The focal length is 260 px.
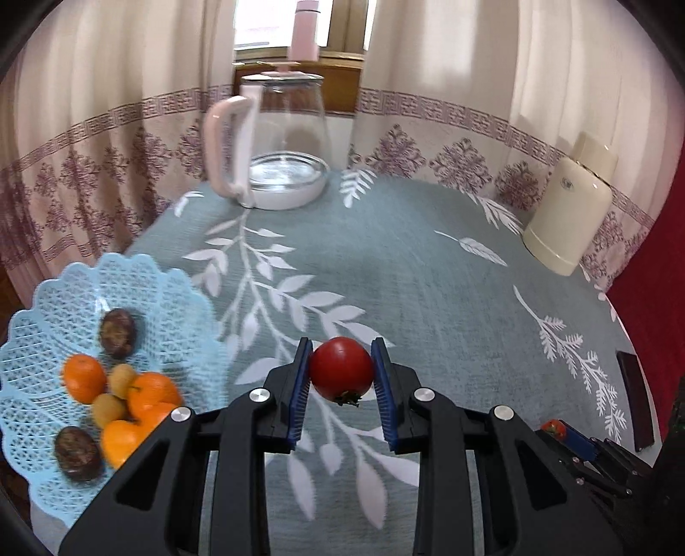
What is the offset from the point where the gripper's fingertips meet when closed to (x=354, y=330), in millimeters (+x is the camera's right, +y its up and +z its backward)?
(13, -8, -90)

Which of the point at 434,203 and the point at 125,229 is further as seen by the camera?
the point at 125,229

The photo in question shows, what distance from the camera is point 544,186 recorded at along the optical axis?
1.548 ft

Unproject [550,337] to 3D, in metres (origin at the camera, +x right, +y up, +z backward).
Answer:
(0.245, -0.066, -0.230)

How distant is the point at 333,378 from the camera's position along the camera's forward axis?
0.339ft

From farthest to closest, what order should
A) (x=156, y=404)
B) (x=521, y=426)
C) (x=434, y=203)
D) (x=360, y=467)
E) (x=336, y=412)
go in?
(x=434, y=203) → (x=336, y=412) → (x=360, y=467) → (x=156, y=404) → (x=521, y=426)

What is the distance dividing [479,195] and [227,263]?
54.0 centimetres

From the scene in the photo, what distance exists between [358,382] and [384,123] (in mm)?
479

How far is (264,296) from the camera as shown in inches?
9.25

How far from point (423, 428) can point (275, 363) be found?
144 millimetres

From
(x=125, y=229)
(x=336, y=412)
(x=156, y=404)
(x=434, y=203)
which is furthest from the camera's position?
(x=125, y=229)

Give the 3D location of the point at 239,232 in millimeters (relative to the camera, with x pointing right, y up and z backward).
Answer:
(-120, 58, -299)

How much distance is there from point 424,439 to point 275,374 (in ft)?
0.197

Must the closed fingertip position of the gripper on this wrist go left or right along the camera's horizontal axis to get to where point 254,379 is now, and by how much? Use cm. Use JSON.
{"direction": "left", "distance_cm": 6.2}

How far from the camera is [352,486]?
5.09 inches

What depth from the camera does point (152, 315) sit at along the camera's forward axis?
0.177m

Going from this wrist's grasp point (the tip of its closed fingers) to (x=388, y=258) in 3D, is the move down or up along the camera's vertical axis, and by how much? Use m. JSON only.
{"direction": "up", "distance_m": 0.059}

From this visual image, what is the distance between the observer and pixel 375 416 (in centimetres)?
16.9

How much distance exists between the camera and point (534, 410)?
16.9cm

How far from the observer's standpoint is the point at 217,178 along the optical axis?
28.2 cm

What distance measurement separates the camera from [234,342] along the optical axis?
0.197 metres

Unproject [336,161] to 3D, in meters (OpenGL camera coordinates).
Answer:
(-0.007, 0.258, -0.530)

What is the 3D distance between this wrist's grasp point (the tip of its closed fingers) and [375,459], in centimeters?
8.9

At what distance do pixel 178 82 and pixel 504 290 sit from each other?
671mm

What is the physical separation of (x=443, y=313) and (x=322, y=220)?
0.628 feet

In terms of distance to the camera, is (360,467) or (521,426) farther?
(360,467)

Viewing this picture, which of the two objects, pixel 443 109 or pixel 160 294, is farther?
pixel 443 109
